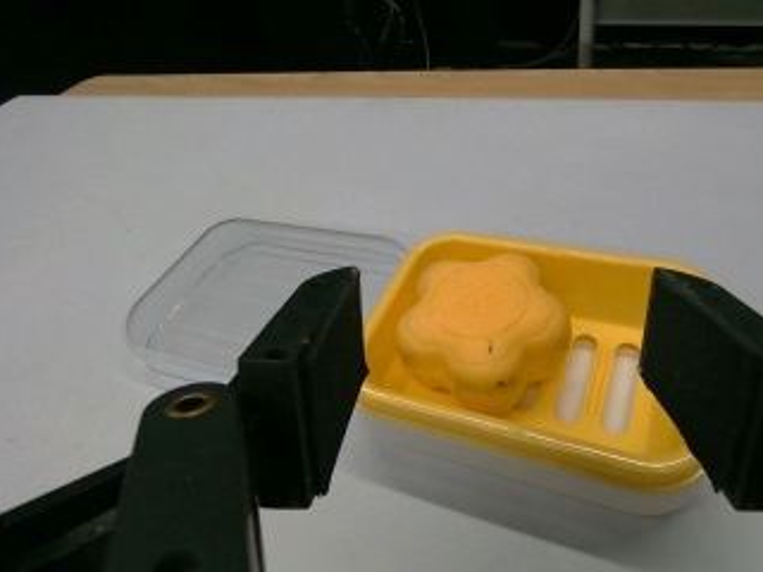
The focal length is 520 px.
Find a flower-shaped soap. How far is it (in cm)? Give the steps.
Pixel: (485, 327)
Edge pixels: (418, 291), (560, 365)
Size in pixels = √((560 − 418)² + (365 − 291)²) = 160 px
Actual size ≈ 6.0 cm
Distance = focal length × actual size / size in pixels = 520 × 6.0 / 160 = 19.5 cm
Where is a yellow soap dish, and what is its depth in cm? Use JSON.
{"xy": [551, 449], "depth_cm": 15.8}
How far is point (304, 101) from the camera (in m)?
0.438
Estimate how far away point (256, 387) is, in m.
0.069
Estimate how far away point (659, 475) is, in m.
0.147
